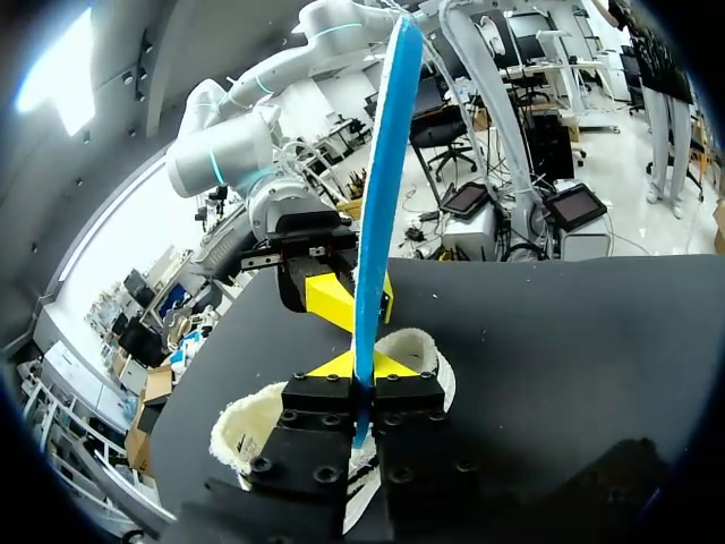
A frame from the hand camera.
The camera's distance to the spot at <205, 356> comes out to 44 cm.
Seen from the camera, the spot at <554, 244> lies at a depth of 82 cm.
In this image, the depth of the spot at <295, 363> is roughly 29 cm.
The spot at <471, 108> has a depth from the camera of 99 cm.
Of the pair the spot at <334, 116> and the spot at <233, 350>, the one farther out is the spot at <334, 116>.
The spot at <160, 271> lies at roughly 314 cm from the camera.
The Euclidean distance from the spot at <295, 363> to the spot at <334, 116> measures 676 cm.
